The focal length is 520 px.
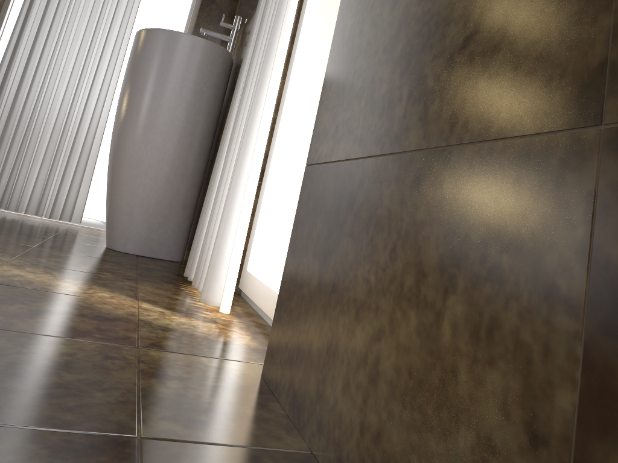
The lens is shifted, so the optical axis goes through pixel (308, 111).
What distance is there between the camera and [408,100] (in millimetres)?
615

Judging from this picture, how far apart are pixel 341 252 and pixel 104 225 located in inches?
126

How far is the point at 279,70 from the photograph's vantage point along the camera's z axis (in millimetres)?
1300

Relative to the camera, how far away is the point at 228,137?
160 cm

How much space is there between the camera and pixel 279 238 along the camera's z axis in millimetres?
1713

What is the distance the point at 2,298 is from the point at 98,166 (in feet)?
14.1

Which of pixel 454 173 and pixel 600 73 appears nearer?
pixel 600 73

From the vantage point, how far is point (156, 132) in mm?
2052

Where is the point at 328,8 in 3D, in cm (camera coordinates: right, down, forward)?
(7, -37, 188)

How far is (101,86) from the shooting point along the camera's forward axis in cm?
276

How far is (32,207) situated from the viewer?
257cm

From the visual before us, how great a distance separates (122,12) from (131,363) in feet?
7.90

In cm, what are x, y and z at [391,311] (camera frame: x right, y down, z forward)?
(8, 20, 53)

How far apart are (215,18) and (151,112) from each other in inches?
44.9

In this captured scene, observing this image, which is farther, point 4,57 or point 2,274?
point 4,57

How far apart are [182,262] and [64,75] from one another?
1.24 m

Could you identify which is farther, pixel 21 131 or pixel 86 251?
pixel 21 131

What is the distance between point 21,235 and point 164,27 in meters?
2.38

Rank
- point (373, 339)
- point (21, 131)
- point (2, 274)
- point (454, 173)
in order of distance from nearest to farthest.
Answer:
point (454, 173) → point (373, 339) → point (2, 274) → point (21, 131)

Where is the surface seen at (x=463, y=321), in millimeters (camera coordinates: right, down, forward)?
(125, 169, 420)

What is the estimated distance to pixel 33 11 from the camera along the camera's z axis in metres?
2.73

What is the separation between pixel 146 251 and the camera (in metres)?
2.07

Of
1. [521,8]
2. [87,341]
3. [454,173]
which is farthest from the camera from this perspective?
[87,341]
